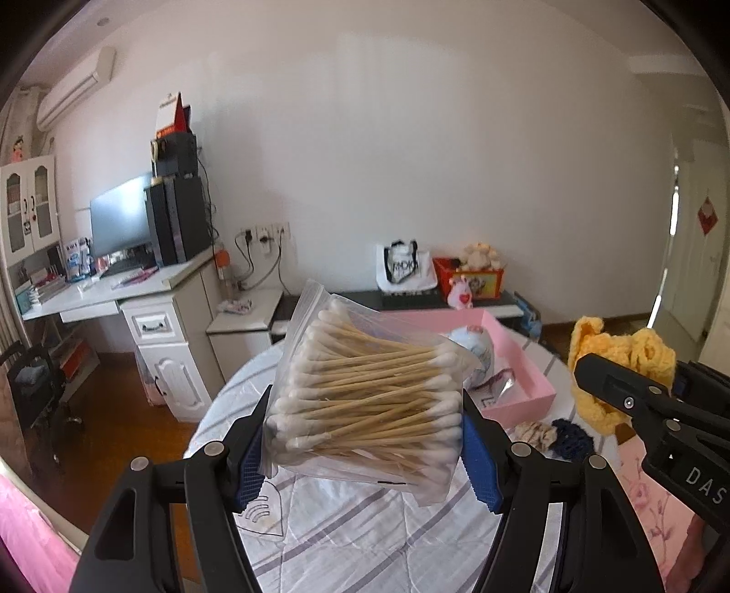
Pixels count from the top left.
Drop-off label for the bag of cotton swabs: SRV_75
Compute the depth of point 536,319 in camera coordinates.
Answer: 1263mm.
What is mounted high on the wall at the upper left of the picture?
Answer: A white air conditioner
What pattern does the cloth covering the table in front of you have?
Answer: It is a pale cloth with grey stripes.
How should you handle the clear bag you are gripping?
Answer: Hold it gently and keep it level so the thin plastic doesn't tear and the contents don't spill or bend.
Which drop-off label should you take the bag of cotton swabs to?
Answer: SRV_75
